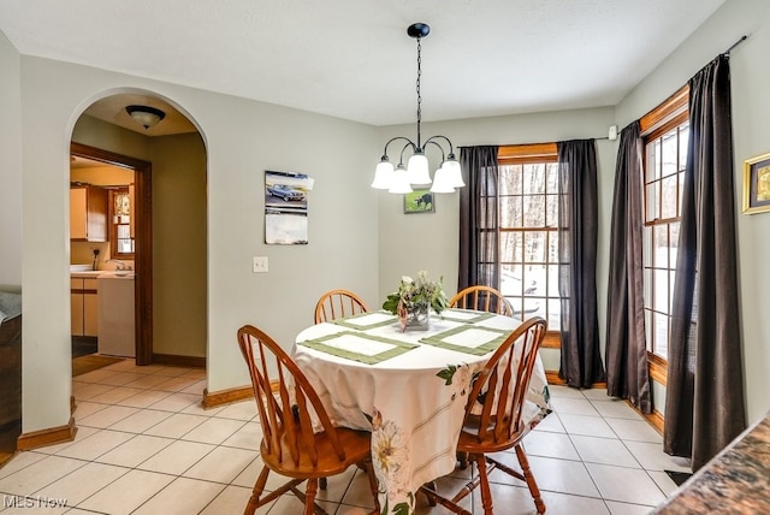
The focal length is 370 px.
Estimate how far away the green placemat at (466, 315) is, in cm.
247.2
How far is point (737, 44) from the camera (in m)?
1.817
